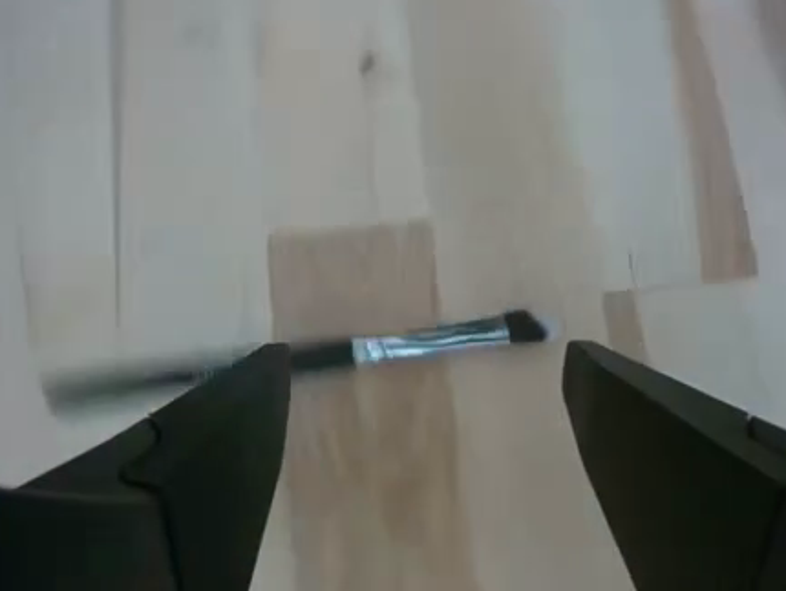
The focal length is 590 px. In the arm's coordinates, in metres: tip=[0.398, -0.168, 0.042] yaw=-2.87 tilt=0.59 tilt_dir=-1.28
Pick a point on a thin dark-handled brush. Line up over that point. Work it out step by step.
Thin dark-handled brush: pixel (79, 390)
Going straight down, the gripper lands at: (425, 383)
Error right in the image ≈ -0.091 m
Error up in the image ≈ -0.002 m
Image right, in the arm's axes = (cos(yaw), sin(yaw)) = (cos(-2.87), sin(-2.87)) = (-0.963, -0.268)
Image up, in the arm's axes = (-sin(yaw), cos(yaw)) = (0.268, -0.963)
Move = error right * image right + error up * image up = -0.091 * (-0.963, -0.268) + (-0.002) * (0.268, -0.963) = (0.087, 0.026) m
Goal = tip + move = (0.398, -0.168) + (0.087, 0.026) = (0.485, -0.142) m
Distance to move = sqrt(0.087^2 + 0.026^2) = 0.091 m
Lined up before the move (within 0.02 m)? 0.091 >= 0.02, so no
